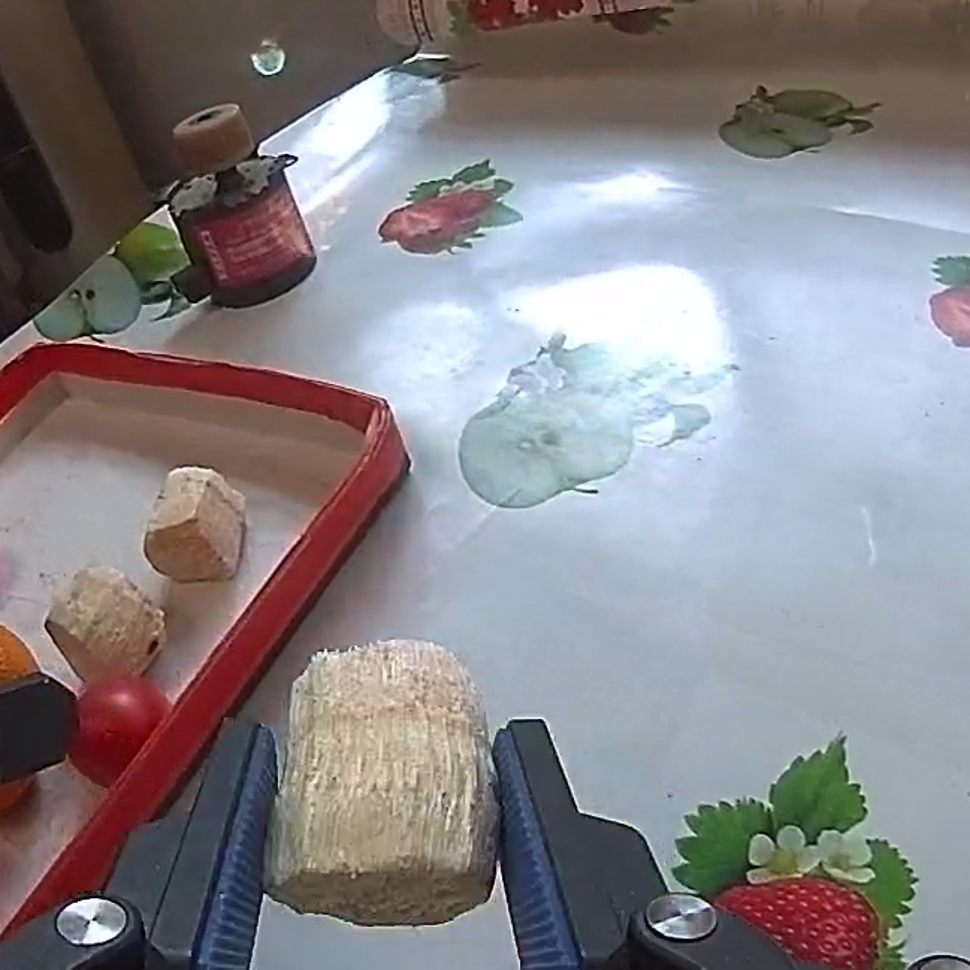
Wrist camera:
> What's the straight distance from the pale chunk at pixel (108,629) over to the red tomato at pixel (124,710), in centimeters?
3.0 centimeters.
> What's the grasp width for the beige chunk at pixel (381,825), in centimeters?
2.7 centimeters.
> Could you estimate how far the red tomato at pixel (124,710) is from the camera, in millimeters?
239 millimeters.
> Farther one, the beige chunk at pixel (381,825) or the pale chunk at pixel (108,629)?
The pale chunk.
